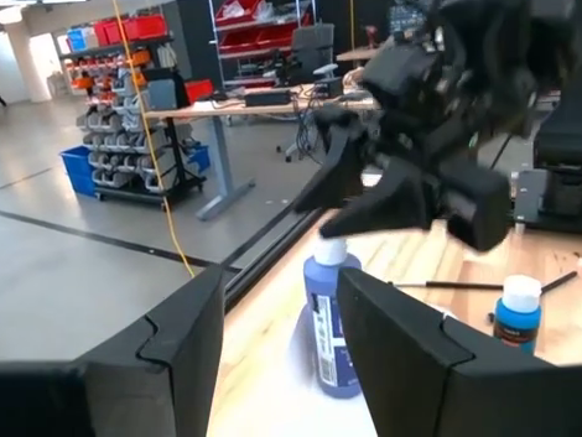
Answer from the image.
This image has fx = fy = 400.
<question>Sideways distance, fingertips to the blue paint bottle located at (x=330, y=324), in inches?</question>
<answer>right: 2.4</answer>
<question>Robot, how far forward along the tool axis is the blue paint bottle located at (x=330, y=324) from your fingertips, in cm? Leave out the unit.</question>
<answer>19.6</answer>
